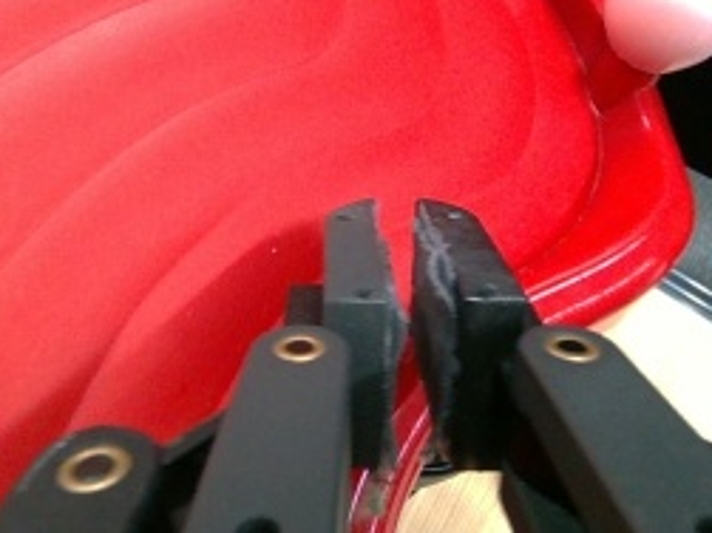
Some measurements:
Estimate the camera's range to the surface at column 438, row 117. 5.5 in
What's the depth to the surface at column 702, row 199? 60.7 in
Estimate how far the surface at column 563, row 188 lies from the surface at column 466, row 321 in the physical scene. 3.5 in
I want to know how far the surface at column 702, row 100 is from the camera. 43.9 in
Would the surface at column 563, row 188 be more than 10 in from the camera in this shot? no
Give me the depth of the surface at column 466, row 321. 3.1 in
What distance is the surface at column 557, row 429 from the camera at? 2.5 in
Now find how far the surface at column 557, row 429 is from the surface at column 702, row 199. 67.2 in
